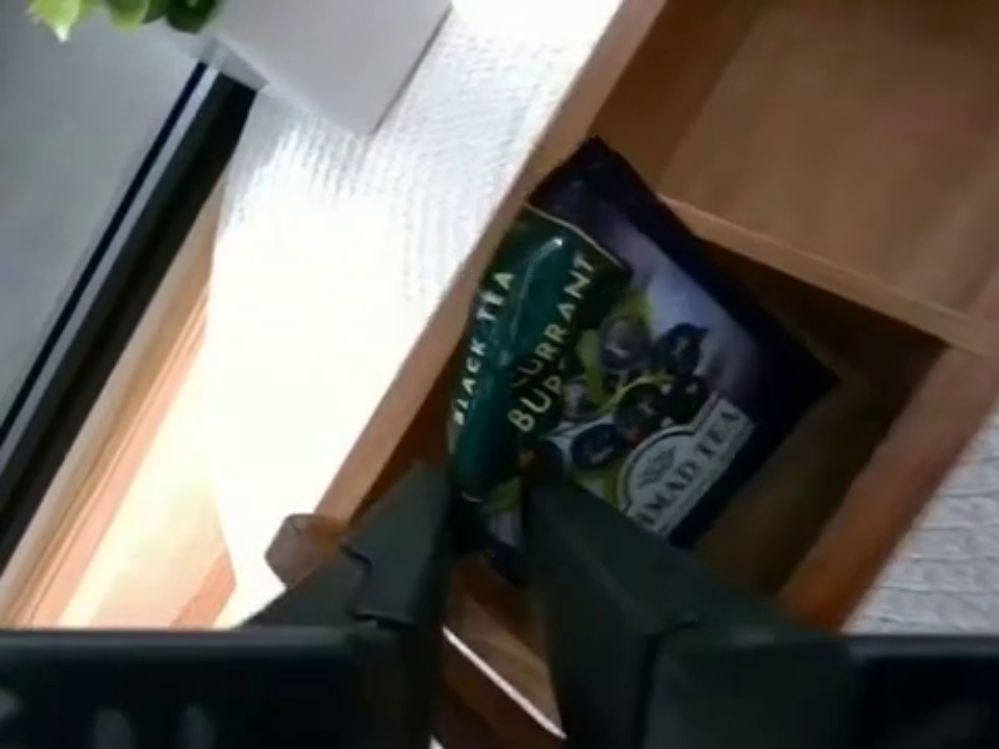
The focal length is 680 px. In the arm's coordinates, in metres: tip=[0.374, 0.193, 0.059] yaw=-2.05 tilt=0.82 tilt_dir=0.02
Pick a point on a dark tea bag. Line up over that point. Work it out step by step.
Dark tea bag: pixel (637, 396)
Going straight down, the gripper lands at: (496, 497)
Gap right in the picture ≈ 0.026 m
Gap up in the picture ≈ 0.011 m
Picture right, in the arm's axes = (cos(yaw), sin(yaw)) = (cos(-2.05), sin(-2.05)) = (-0.461, -0.887)
Picture up, in the arm's axes = (-sin(yaw), cos(yaw)) = (0.887, -0.461)
Move = gap right × picture right + gap up × picture up = 0.026 × (-0.461, -0.887) + 0.011 × (0.887, -0.461) = (-0.002, -0.028) m
Goal = tip + move = (0.374, 0.193) + (-0.002, -0.028) = (0.372, 0.165) m
Distance to move = √((-0.002)² + (-0.028)²) = 0.028 m
Lined up before moving (within 0.02 m)? 0.028 ≥ 0.02, so no
